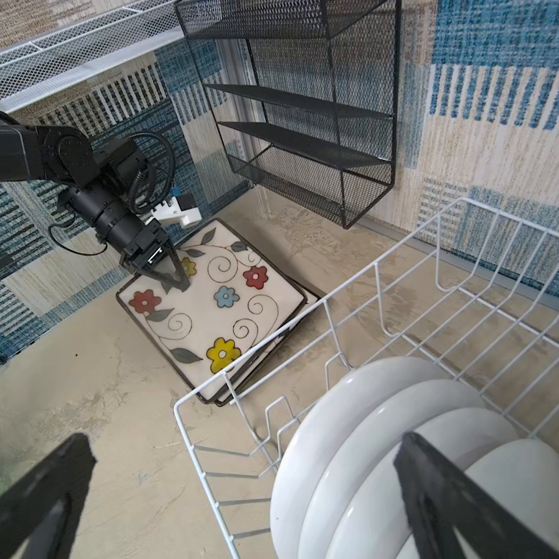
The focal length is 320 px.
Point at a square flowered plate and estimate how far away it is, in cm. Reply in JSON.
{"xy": [205, 323], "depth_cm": 50.3}
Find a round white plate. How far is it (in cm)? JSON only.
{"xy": [376, 381], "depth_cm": 22.6}
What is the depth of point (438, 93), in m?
0.43
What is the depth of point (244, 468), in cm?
38.0
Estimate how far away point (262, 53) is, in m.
0.63
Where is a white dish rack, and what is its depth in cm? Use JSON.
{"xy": [428, 334], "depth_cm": 43.0}
